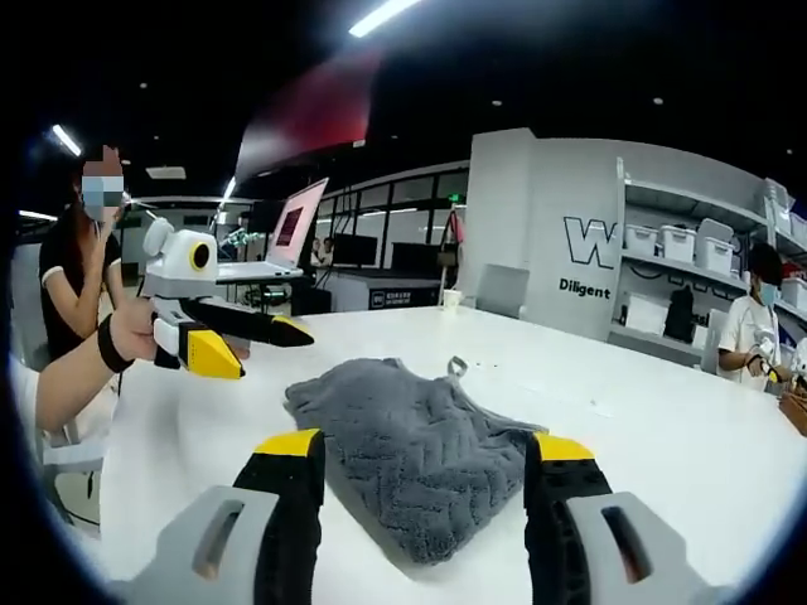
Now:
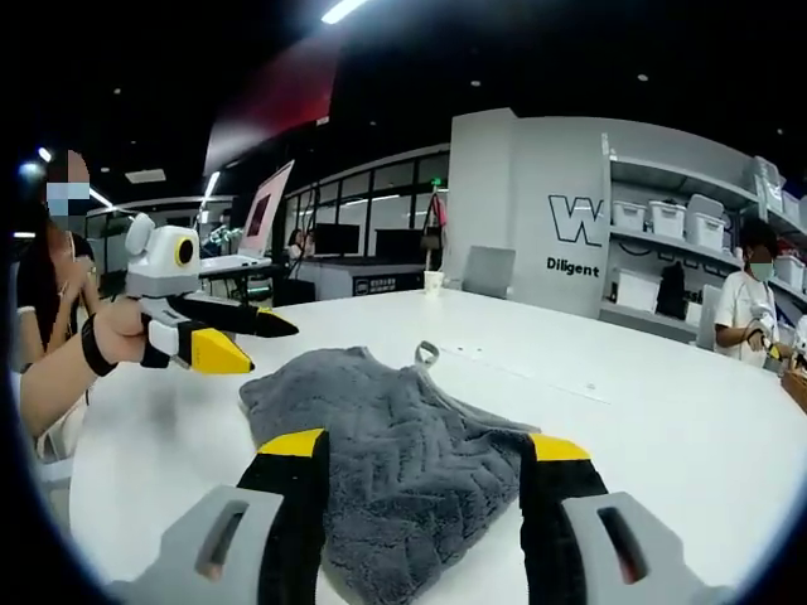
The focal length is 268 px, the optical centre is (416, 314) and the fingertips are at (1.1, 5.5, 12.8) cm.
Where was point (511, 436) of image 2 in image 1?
[525, 434]
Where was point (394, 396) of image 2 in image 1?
[432, 400]
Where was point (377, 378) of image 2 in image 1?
[413, 386]
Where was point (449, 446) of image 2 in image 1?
[476, 441]
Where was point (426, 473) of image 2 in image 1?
[462, 458]
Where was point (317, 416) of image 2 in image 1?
[370, 414]
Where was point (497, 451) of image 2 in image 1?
[514, 446]
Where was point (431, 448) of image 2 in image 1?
[464, 440]
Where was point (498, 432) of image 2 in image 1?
[515, 431]
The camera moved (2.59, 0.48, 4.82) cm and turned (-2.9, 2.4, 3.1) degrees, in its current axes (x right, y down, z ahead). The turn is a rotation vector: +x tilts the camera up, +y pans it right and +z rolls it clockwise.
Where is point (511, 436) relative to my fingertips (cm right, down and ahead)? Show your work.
In image 1: (525, 434)
Lens distortion: too large to triangulate
Estimated depth ≈ 16.1 cm
Right of the camera ≈ 6.4 cm
Down from the camera ≈ 8.3 cm
From the fingertips = (right, down, depth) - fingertips = (6.4, 8.3, 16.1) - (1.1, 5.5, 12.8) = (5.3, 2.8, 3.3) cm
Between the fingers? no
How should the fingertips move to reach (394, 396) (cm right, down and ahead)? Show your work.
In image 1: (432, 400)
Lens distortion: small
With the camera's turn undone = (432, 400) rotated by (2.9, -2.4, -3.1) degrees = (425, 384)
Shift in x = 425 - 394 = 31 px
Pixels from centre = 425 - 416 = 9 px
Depth = (focal length * move right - pixels from centre * move ahead) / shift = (268 * 2.59 - 9 * 4.82) / 31 = (694.12 - 43.38) / 31 = 650.74 / 31 = 21.0 cm
Right of the camera ≈ -1.9 cm
Down from the camera ≈ 6.7 cm
From the fingertips = (right, down, depth) - fingertips = (-1.9, 6.7, 21.0) - (1.1, 5.5, 12.8) = (-3.0, 1.2, 8.2) cm
Between the fingers? no
